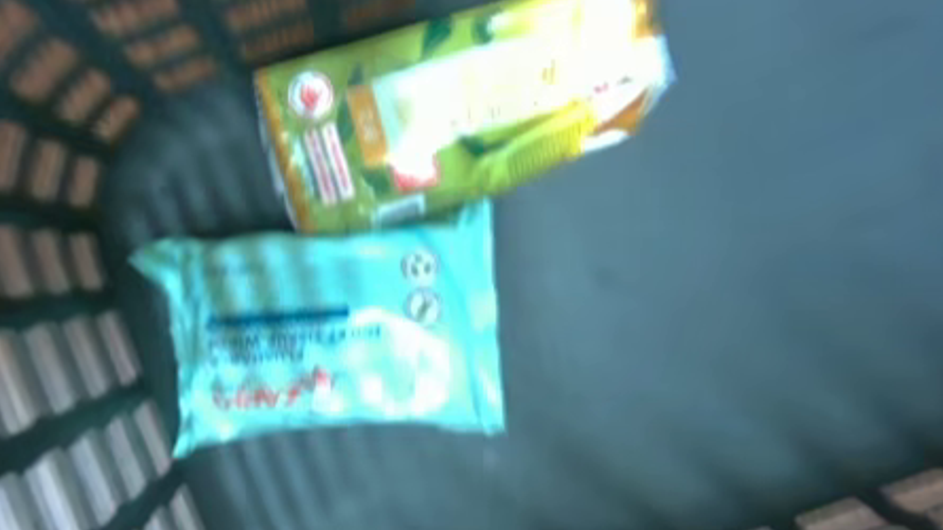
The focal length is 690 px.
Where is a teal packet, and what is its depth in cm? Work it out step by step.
Position in the image: (335, 329)
Opposite edges: (174, 341), (497, 317)
Size in pixels = sqrt((497 - 174)**2 + (341 - 317)**2) = 324 px
Real size ~ 12.0 cm
Depth = focal length * real size / size in pixels = 690 * 12.0 / 324 = 25.6 cm
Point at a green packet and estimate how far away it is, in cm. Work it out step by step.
Position in the image: (420, 117)
Opposite edges: (273, 162), (666, 49)
Size in pixels = sqrt((666 - 273)**2 + (162 - 49)**2) = 409 px
Real size ~ 14.1 cm
Depth = focal length * real size / size in pixels = 690 * 14.1 / 409 = 23.8 cm
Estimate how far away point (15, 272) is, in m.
0.20
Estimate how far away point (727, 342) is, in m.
0.28
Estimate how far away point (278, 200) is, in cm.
26.2
